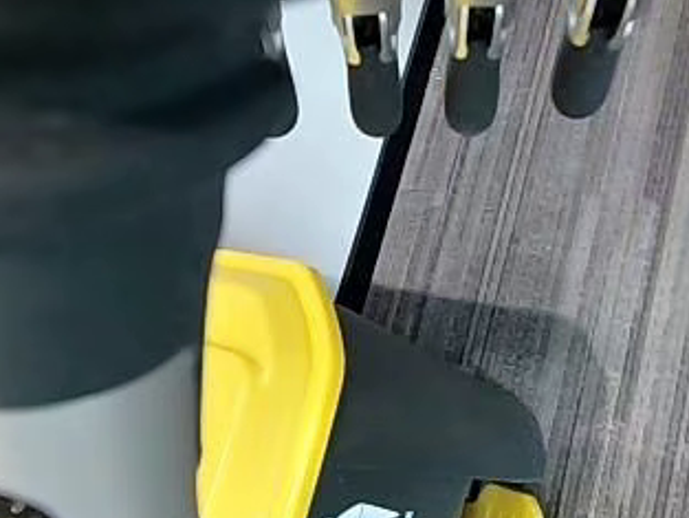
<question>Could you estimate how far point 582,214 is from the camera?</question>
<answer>Point 582,214 sits about 748 millimeters away.</answer>
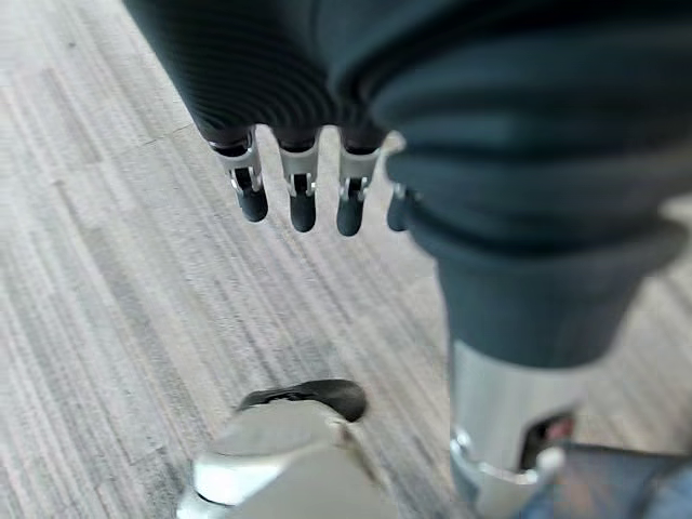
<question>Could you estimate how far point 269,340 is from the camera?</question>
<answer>Point 269,340 sits about 518 millimeters away.</answer>
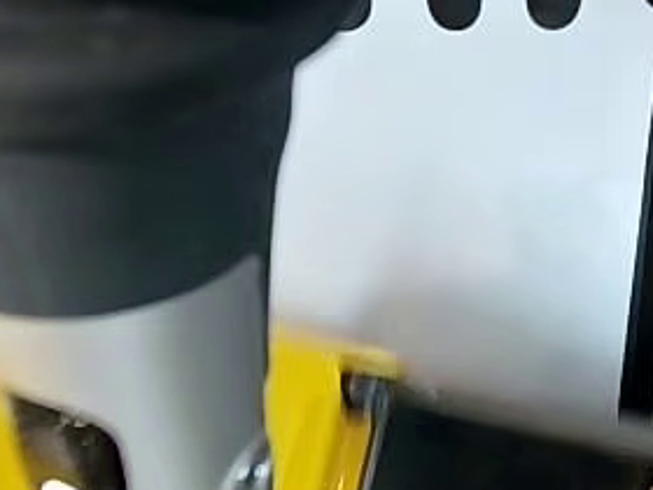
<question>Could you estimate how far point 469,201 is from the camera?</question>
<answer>Point 469,201 sits about 552 millimeters away.</answer>
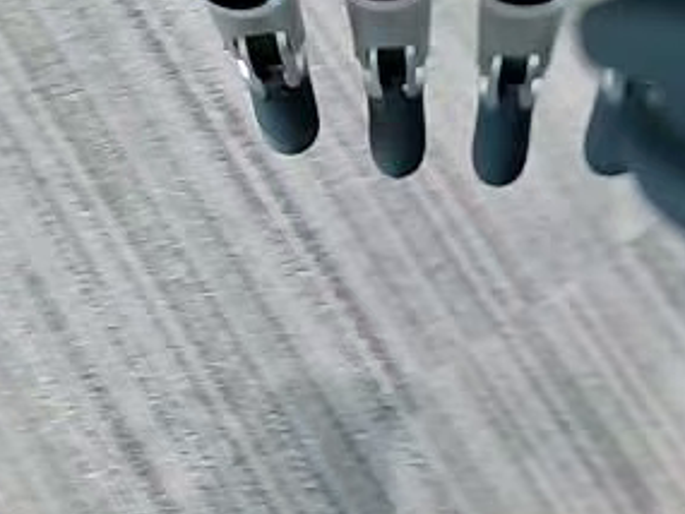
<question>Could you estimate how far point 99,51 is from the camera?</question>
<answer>Point 99,51 sits about 503 millimeters away.</answer>
